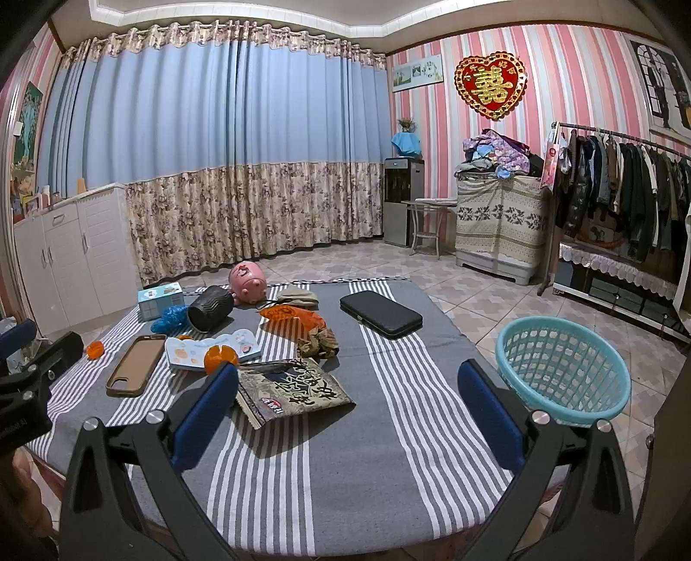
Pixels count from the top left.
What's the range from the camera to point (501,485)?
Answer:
around 14.9 centimeters
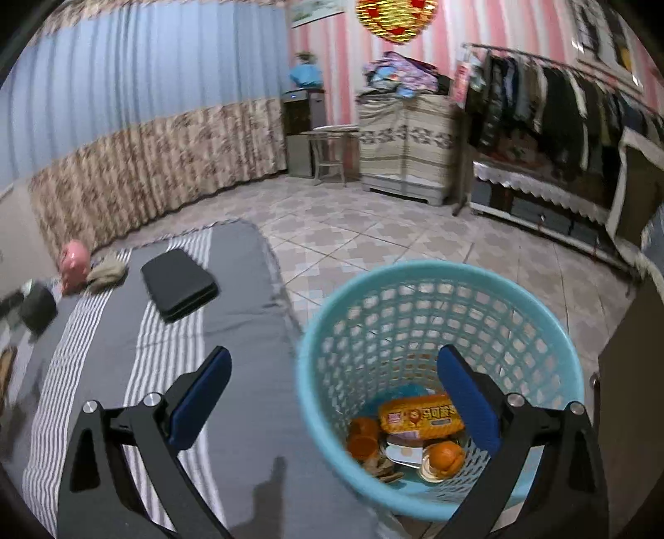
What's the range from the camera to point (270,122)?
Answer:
around 245.6 centimeters
